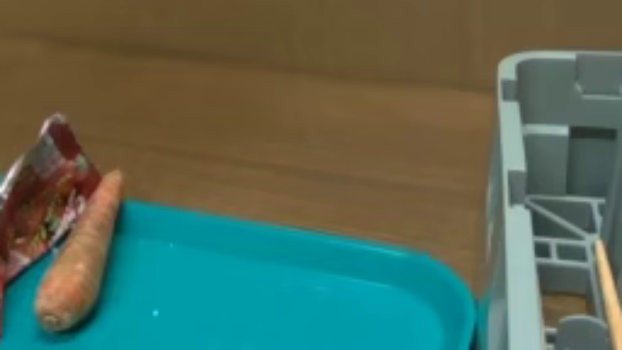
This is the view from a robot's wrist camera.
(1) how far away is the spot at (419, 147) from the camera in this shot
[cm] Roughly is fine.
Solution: 56 centimeters
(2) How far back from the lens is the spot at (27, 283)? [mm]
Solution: 419 millimeters
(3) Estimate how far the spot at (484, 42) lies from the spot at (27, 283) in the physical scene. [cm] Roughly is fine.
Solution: 38 centimeters
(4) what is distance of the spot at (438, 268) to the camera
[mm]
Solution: 403 millimeters
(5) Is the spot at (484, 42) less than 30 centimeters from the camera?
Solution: no
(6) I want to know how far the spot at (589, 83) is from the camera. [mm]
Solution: 425 millimeters
